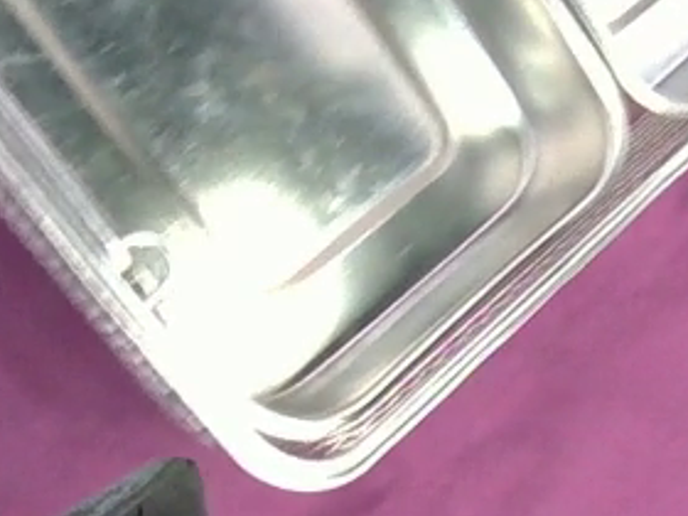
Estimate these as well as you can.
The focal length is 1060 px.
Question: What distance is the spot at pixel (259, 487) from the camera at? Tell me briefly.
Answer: Maybe 328 mm.

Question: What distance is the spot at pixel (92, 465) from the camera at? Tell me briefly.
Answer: Maybe 311 mm.

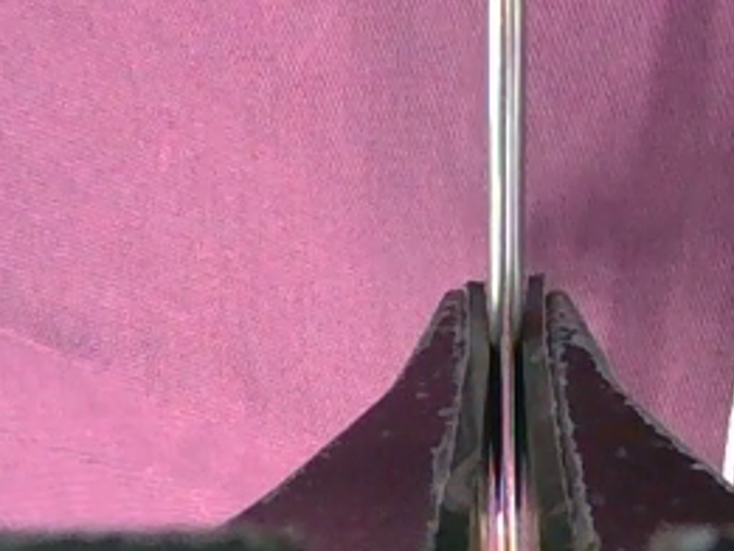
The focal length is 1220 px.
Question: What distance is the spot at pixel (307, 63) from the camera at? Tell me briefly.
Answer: Maybe 154 mm.

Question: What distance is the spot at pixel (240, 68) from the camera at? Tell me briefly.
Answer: Maybe 159 mm.

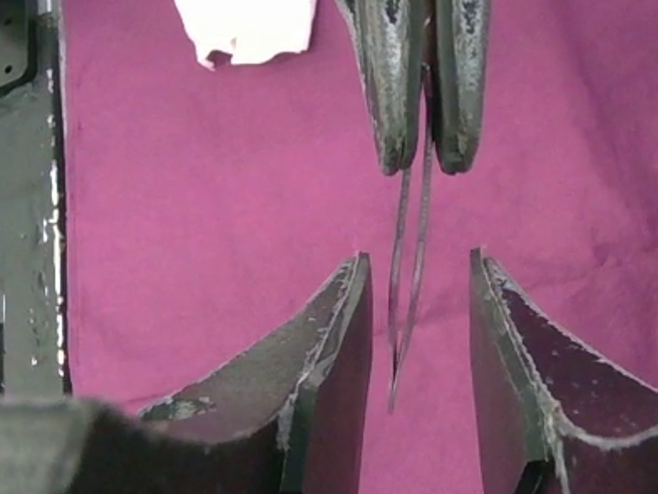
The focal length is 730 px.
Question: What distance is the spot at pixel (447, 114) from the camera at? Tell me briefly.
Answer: Maybe 102 mm.

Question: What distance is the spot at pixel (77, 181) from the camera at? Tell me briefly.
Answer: Maybe 449 mm.

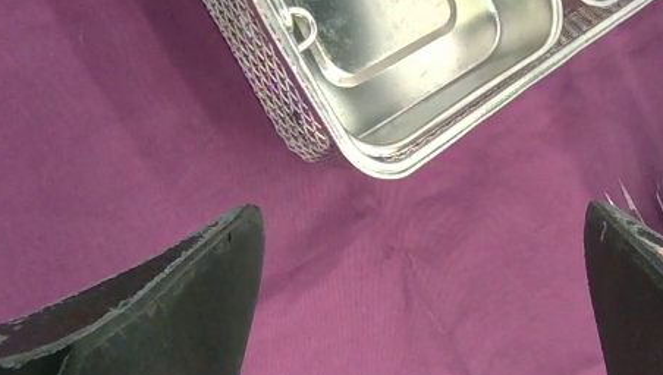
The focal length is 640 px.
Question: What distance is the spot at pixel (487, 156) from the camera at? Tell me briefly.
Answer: Maybe 362 mm.

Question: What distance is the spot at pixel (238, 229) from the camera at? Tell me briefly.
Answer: Maybe 133 mm.

